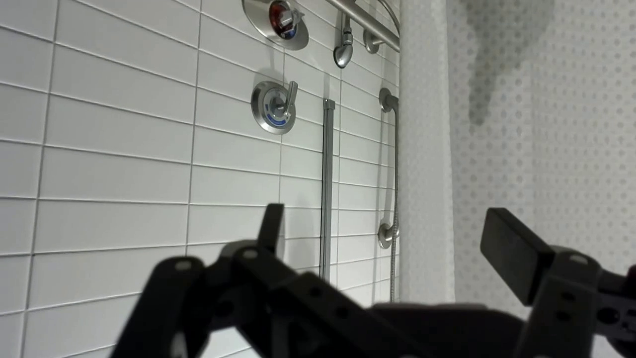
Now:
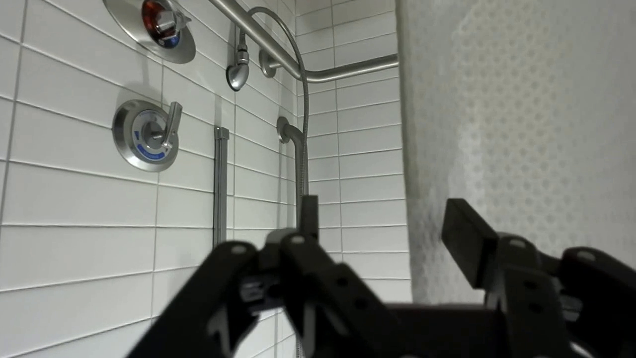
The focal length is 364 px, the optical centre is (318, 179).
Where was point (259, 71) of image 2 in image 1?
[363, 49]
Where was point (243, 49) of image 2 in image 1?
[348, 32]
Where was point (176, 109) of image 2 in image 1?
[293, 86]
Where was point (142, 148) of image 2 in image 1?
[270, 117]
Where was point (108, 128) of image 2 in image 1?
[248, 102]
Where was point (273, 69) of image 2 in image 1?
[376, 46]
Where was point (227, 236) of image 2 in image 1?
[333, 189]
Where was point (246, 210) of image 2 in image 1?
[350, 168]
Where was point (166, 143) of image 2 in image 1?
[286, 112]
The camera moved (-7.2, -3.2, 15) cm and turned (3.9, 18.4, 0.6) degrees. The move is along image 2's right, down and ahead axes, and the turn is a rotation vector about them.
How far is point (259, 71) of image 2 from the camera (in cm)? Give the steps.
Same point in image 1: (363, 49)
Lens distortion: small
Without the rotation = (363, 49) rotated by (-3.9, -18.4, -0.6) degrees = (244, 75)
Shift in x = 244 − 259 = -15 px
Pixels from centre = 244 − 318 = -74 px
Depth = (focal length × move right − pixels from centre × move ahead) / shift = (364 × (-7.2) − (-74) × 15) / (-15) = (-2620.8 − (-1110)) / (-15) = -1510.8 / (-15) = 100.7 cm
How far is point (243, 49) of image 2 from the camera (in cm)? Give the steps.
Same point in image 1: (348, 32)
Lens distortion: small
Without the rotation = (348, 32) rotated by (-3.9, -18.4, -0.6) degrees = (229, 57)
Shift in x = 229 − 243 = -14 px
Pixels from centre = 229 − 318 = -89 px
Depth = (focal length × move right − pixels from centre × move ahead) / shift = (364 × (-7.2) − (-89) × 15) / (-14) = (-2620.8 − (-1335)) / (-14) = -1285.8 / (-14) = 91.8 cm
